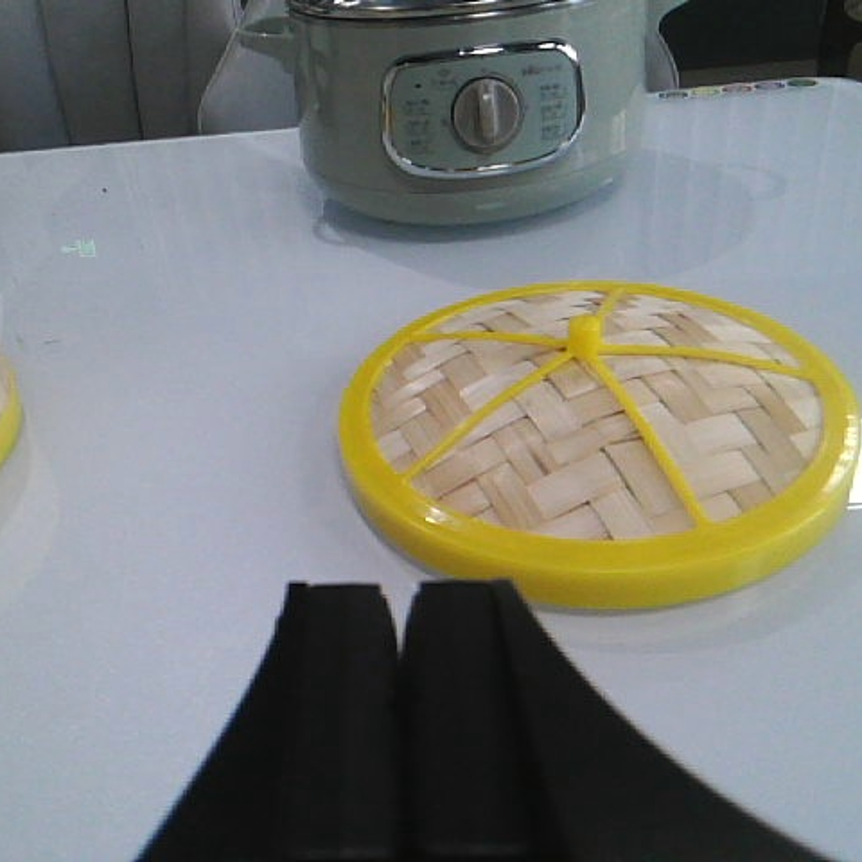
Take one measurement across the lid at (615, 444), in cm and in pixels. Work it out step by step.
Real span ≈ 20.5 cm
Opposite edges: (342, 444), (857, 444)
Span in the image = 857 − 342 = 515 px
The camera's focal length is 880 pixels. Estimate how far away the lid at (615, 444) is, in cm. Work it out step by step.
Distance = focal length × real span / span in the image = 880 × 20.5 / 515 = 35.0 cm
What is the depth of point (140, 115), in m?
1.412
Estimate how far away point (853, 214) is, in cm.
57.1
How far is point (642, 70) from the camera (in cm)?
59.1
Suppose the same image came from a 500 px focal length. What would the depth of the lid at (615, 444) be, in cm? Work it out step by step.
Distance = focal length × real span / span in the image = 500 × 20.5 / 515 = 19.9 cm
